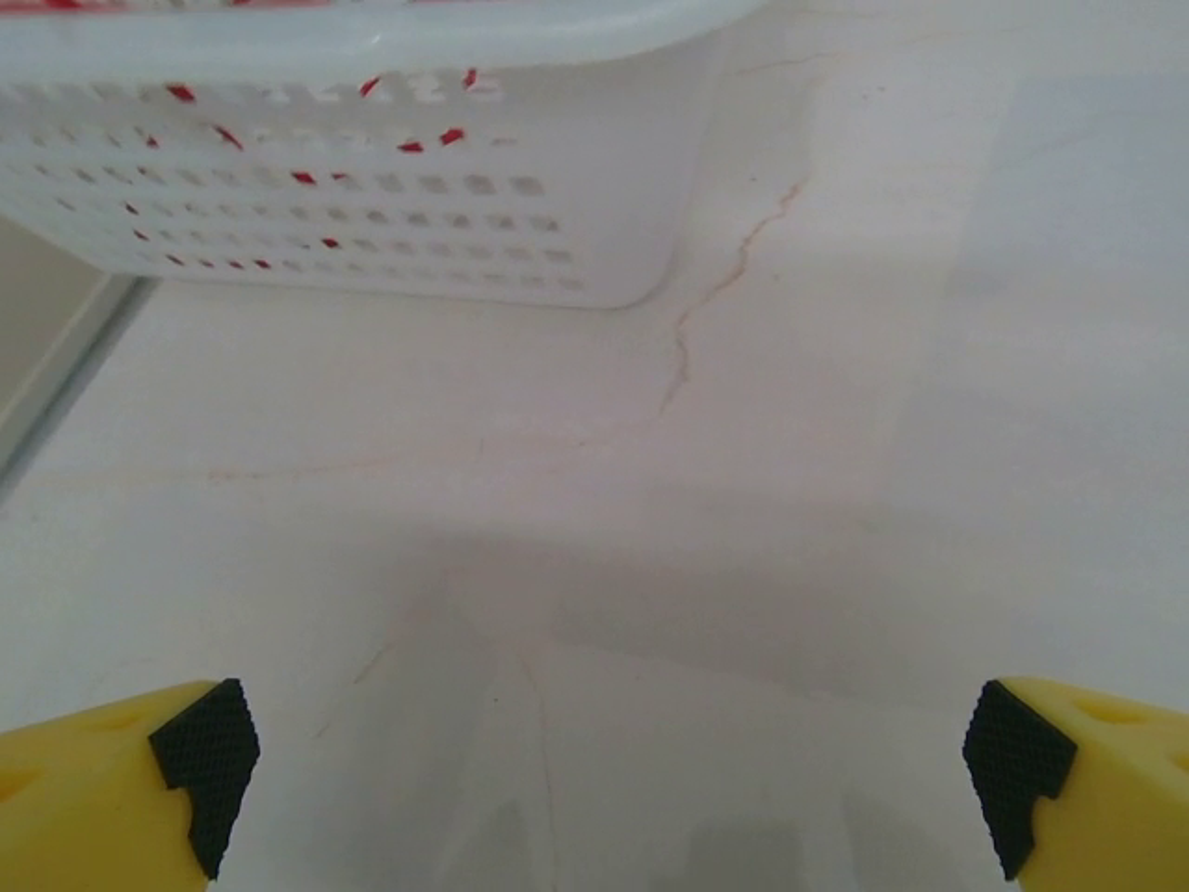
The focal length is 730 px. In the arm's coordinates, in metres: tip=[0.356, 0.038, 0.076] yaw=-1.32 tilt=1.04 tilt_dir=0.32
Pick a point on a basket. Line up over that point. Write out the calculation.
Basket: at (493, 149)
Going straight down, the gripper lands at: (644, 790)
Offset right in the image ≈ -0.017 m
Offset up in the image ≈ 0.094 m
Image right, in the arm's axes = (cos(yaw), sin(yaw)) = (cos(-1.32), sin(-1.32)) = (0.248, -0.969)
Image up, in the arm's axes = (-sin(yaw), cos(yaw)) = (0.969, 0.248)
Move = offset right * image right + offset up * image up = -0.017 * (0.248, -0.969) + 0.094 * (0.969, 0.248) = (0.087, 0.040) m
Goal = tip + move = (0.356, 0.038) + (0.087, 0.040) = (0.443, 0.078) m
Distance to move = sqrt(0.087^2 + 0.040^2) = 0.096 m
Lined up to begin with (within 0.02 m)? 0.096 >= 0.02, so no
